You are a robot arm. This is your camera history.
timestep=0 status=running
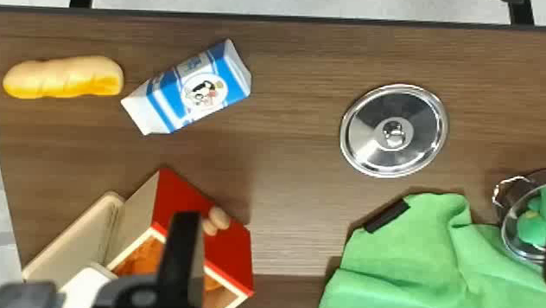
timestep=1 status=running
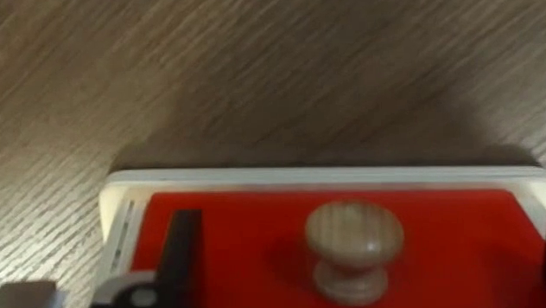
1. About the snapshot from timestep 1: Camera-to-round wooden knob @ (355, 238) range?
about 15 centimeters
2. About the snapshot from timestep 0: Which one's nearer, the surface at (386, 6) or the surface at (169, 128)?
the surface at (169, 128)
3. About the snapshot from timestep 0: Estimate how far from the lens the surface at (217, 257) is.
about 58 centimeters
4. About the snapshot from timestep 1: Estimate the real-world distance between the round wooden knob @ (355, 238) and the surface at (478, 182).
about 7 centimeters
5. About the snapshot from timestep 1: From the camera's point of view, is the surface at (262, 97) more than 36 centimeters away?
no
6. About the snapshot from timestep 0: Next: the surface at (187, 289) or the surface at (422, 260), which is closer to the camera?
the surface at (187, 289)
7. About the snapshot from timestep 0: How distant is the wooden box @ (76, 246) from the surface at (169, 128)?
about 16 centimeters
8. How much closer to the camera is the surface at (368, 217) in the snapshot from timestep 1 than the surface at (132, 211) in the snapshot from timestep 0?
44 centimeters
